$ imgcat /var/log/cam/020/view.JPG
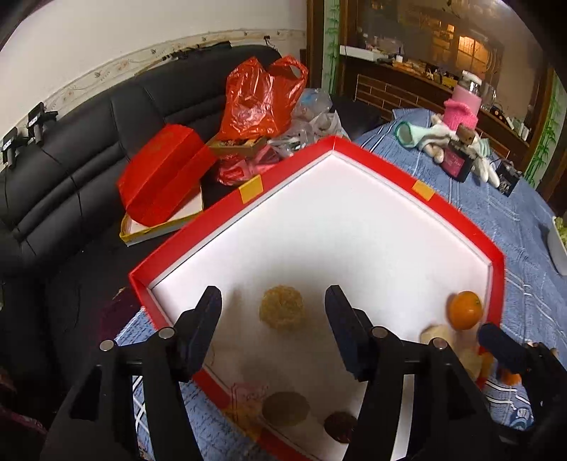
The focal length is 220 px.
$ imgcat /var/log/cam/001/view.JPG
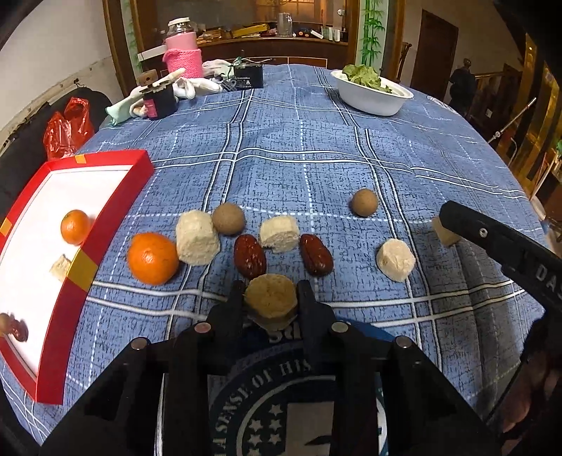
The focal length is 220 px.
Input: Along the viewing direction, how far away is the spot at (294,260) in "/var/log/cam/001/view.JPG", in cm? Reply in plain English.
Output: Along the camera's viewing axis, the spot at (294,260) in "/var/log/cam/001/view.JPG" is 14.3 cm out.
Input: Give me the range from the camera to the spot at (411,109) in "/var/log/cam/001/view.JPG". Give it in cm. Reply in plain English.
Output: The distance between the lens and the spot at (411,109) in "/var/log/cam/001/view.JPG" is 33.7 cm.
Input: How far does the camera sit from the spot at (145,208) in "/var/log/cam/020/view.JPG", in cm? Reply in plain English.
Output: The spot at (145,208) in "/var/log/cam/020/view.JPG" appears at a camera distance of 56.2 cm.
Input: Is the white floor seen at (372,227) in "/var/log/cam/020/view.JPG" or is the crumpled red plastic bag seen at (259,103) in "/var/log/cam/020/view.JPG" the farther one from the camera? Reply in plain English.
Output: Of the white floor seen at (372,227) in "/var/log/cam/020/view.JPG" and the crumpled red plastic bag seen at (259,103) in "/var/log/cam/020/view.JPG", the one farther from the camera is the crumpled red plastic bag.
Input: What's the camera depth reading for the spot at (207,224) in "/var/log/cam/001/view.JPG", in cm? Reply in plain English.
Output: Measured from the camera, the spot at (207,224) in "/var/log/cam/001/view.JPG" is 13.4 cm away.
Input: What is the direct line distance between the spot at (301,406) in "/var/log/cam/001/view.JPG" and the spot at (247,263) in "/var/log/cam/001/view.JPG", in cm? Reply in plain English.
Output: The distance separating the spot at (301,406) in "/var/log/cam/001/view.JPG" and the spot at (247,263) in "/var/log/cam/001/view.JPG" is roughly 9.0 cm.
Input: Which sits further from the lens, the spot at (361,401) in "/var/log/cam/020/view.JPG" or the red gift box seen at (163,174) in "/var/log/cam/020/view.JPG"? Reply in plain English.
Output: From the camera's viewpoint, the farther of the red gift box seen at (163,174) in "/var/log/cam/020/view.JPG" and the spot at (361,401) in "/var/log/cam/020/view.JPG" is the red gift box seen at (163,174) in "/var/log/cam/020/view.JPG".
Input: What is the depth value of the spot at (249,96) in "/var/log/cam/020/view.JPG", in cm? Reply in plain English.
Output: The camera sees the spot at (249,96) in "/var/log/cam/020/view.JPG" at a depth of 63.3 cm.
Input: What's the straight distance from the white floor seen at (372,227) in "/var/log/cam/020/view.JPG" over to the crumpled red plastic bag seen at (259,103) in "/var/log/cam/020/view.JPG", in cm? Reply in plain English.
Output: The distance from the white floor seen at (372,227) in "/var/log/cam/020/view.JPG" to the crumpled red plastic bag seen at (259,103) in "/var/log/cam/020/view.JPG" is 63.9 cm.
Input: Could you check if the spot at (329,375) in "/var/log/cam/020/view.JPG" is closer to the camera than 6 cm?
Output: No
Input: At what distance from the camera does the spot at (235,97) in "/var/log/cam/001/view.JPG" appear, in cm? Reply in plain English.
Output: As far as I can tell, the spot at (235,97) in "/var/log/cam/001/view.JPG" is 31.1 cm from the camera.
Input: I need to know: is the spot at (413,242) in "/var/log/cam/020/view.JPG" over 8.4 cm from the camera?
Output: Yes
